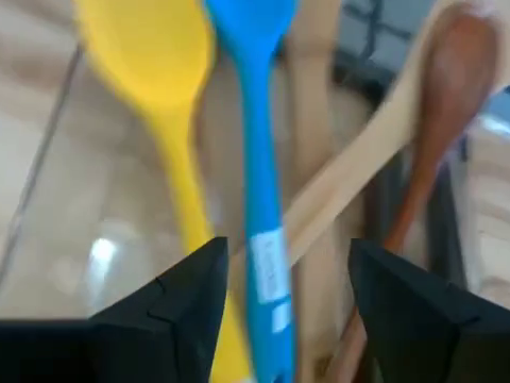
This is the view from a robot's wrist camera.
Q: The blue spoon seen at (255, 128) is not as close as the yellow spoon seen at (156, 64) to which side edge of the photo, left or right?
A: left
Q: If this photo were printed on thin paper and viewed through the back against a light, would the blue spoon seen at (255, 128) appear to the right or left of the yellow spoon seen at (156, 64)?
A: left
